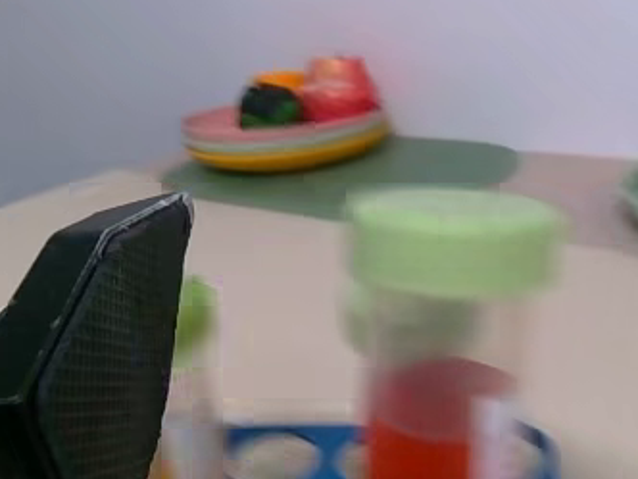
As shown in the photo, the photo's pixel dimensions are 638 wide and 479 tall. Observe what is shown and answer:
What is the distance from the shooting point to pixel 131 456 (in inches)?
3.17

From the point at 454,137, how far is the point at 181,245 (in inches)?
26.51

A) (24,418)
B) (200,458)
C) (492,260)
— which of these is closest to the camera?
(24,418)

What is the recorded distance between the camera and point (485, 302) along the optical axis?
158 millimetres

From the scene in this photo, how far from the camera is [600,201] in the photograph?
0.55 metres

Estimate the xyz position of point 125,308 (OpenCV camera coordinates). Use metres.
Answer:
(-0.020, 0.007, 0.081)

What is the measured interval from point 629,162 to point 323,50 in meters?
0.34

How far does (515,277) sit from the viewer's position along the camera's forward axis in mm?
156

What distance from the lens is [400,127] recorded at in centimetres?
78.2

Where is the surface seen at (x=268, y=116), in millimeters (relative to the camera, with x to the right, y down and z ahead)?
(-47, -117, 722)

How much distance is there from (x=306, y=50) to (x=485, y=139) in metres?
0.22

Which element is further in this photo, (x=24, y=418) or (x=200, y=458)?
(x=200, y=458)

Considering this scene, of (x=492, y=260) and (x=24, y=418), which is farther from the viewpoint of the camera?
(x=492, y=260)

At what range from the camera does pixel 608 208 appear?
535mm

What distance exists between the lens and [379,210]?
0.16 meters

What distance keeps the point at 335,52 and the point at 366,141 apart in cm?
12.6

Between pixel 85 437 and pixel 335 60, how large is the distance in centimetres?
70.8

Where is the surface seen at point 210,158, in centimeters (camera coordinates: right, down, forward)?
(-9.9, -7.5, 70.8)

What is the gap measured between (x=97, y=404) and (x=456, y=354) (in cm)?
10.4

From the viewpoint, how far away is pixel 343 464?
23.5 centimetres

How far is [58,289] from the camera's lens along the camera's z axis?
0.07 m

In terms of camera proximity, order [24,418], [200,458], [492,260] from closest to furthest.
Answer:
[24,418], [492,260], [200,458]
